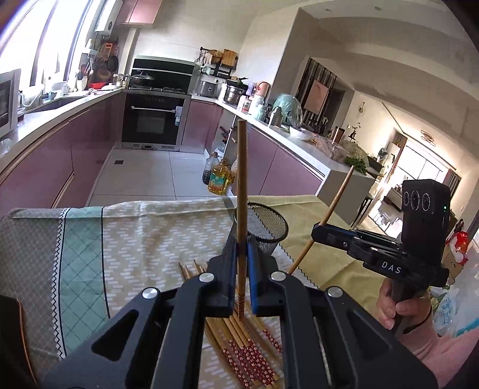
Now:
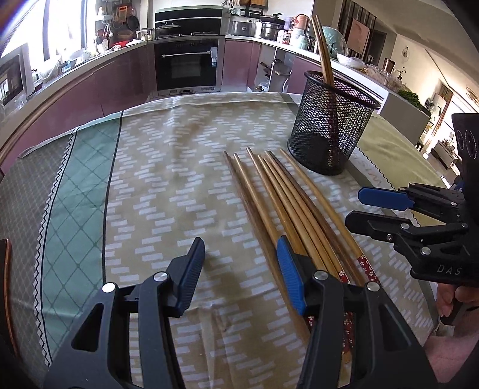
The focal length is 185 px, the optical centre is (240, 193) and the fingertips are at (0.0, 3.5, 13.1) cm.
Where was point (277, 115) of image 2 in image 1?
[218, 223]
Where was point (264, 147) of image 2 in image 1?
[204, 257]
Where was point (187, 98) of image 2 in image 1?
[150, 206]
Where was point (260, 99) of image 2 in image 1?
[206, 208]
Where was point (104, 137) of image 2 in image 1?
[90, 233]
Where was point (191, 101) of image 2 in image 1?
[154, 210]
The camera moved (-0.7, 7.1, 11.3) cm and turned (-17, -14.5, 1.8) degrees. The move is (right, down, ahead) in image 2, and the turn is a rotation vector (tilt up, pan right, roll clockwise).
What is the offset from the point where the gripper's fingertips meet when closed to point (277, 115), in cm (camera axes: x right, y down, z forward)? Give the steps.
Same point in image 1: (218, 223)
Lens distortion: too large to triangulate
Depth ≈ 26.6 cm
Right of the camera ≈ 5.8 cm
Down from the camera ≈ -12.2 cm
Offset = (right, down, depth) - fingertips = (5.8, -12.2, 26.6) - (0.0, 3.5, 13.1) = (5.8, -15.7, 13.5) cm
Is that point where the fingertips would close? no
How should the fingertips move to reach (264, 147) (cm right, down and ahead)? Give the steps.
Same point in image 1: (204, 257)
Lens distortion: too large to triangulate
Depth ≈ 21.0 cm
Right of the camera ≈ 2.7 cm
Down from the camera ≈ -5.4 cm
Offset = (right, down, depth) - fingertips = (2.7, -5.4, 21.0) - (0.0, 3.5, 13.1) = (2.7, -8.9, 7.9) cm
Is that point where the fingertips would close? no
